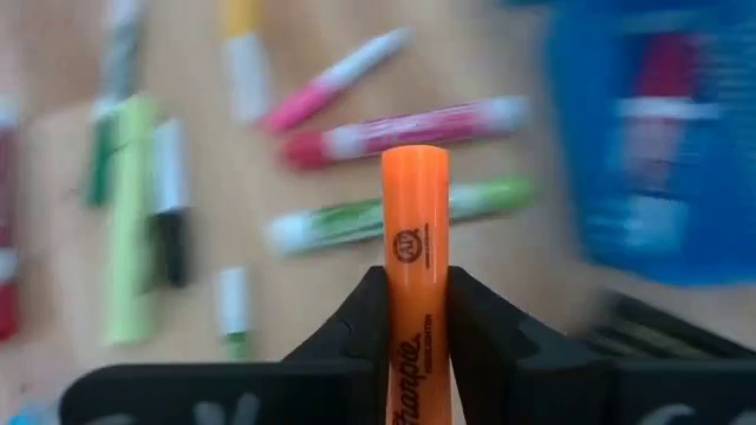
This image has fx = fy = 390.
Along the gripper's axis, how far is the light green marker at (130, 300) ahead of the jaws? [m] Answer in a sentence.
The approach depth from the fingertips to the light green marker at (130, 300) is about 0.051m.
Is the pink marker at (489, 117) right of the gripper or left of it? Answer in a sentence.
With respect to the fingers, the pink marker at (489, 117) is located on the right.
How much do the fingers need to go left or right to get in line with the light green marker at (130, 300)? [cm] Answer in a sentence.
Seen from the wrist camera, the light green marker at (130, 300) is offset from the fingertips by 12.3cm left.
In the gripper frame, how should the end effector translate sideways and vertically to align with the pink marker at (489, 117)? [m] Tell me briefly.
Move 0.043m right and 0.034m up.
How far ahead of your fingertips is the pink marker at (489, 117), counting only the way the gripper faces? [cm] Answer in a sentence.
The along-axis distance from the fingertips to the pink marker at (489, 117) works out to 10.0cm.
